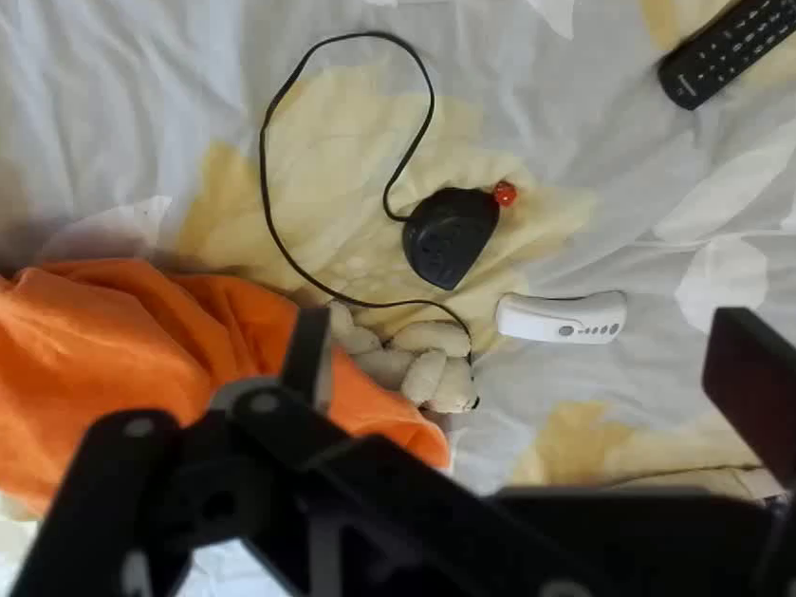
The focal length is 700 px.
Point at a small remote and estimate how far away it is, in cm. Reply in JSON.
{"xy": [544, 317], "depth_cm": 70.2}
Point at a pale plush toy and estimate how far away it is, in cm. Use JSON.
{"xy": [425, 361], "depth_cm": 68.9}
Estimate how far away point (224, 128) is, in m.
0.568
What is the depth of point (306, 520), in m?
0.097
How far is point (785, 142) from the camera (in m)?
0.614
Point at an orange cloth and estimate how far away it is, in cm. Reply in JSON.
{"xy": [83, 341], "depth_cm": 58.6}
